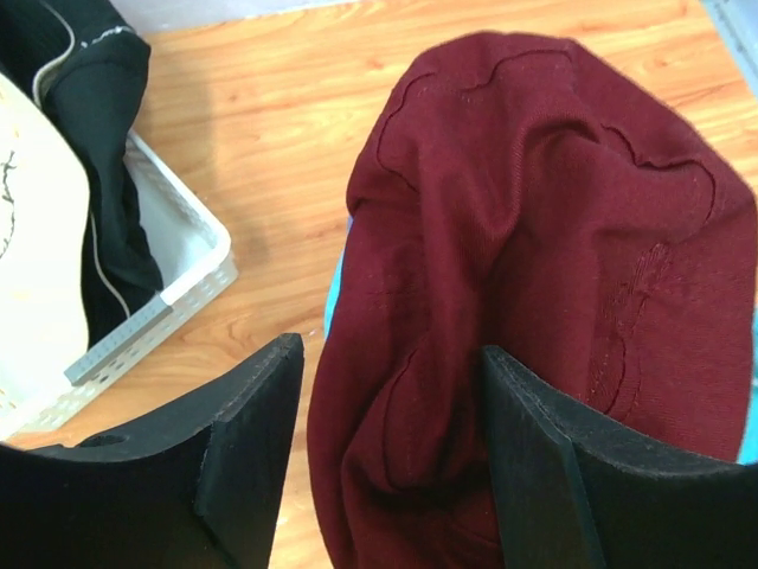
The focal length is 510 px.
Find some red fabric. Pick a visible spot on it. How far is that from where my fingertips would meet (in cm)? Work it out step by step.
Where the fingertips would meet: at (390, 353), depth: about 14.9 cm
Red fabric: at (552, 236), depth: about 14.2 cm
Ahead = object depth - fingertip depth = 14.2 - 14.9 = -0.7 cm
Right of the fingertips: about 4.5 cm
Down from the fingertips: about -3.3 cm
Total distance = sqrt(ahead^2 + right^2 + down^2) = sqrt((-0.7)^2 + 4.5^2 + (-3.3)^2) = 5.6 cm
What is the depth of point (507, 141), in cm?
14.4
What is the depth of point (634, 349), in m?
0.140
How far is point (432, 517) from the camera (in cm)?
14.2
